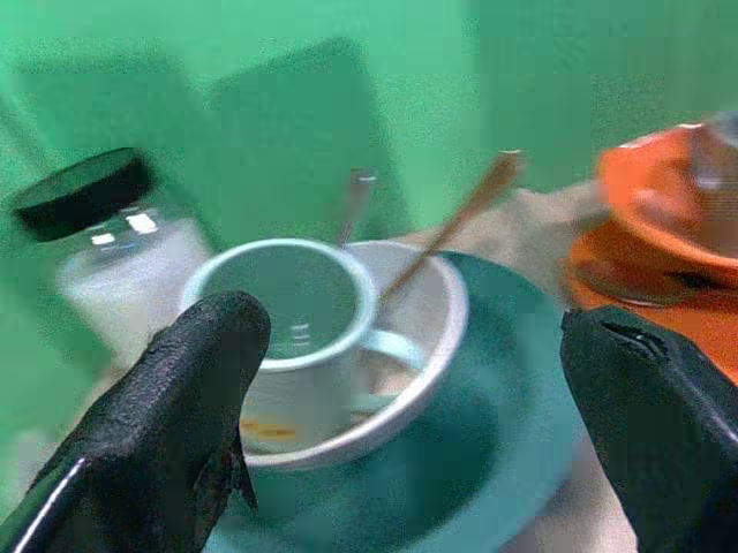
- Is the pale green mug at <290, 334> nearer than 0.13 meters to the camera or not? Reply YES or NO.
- NO
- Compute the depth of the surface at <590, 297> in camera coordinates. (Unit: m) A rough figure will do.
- 0.29 meters
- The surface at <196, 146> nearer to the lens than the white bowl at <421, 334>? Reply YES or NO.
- NO
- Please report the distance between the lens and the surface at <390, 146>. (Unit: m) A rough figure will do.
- 0.39 meters
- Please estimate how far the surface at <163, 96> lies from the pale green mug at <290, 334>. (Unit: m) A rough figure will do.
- 0.23 meters
